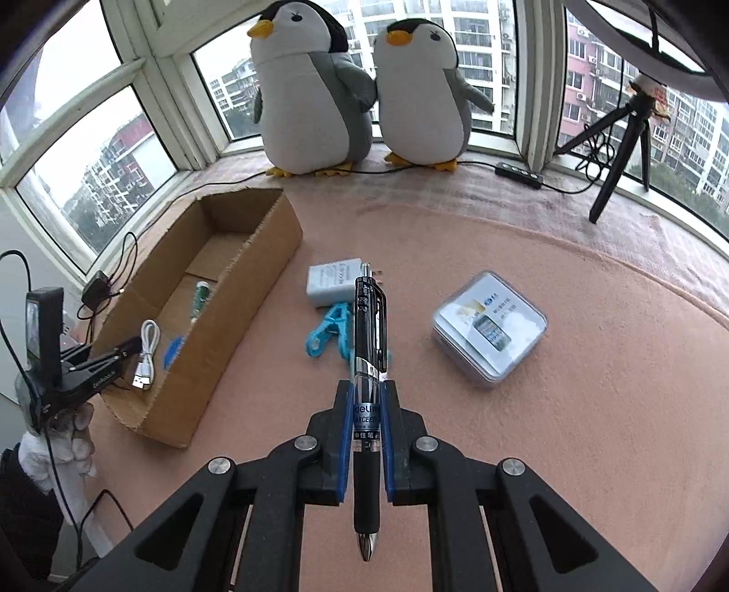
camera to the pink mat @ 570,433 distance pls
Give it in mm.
Around 153 mm.
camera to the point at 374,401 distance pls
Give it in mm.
Around 113 mm.
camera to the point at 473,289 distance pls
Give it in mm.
Around 204 mm.
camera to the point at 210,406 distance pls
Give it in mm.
Around 216 mm.
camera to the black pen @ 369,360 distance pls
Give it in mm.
Around 122 mm.
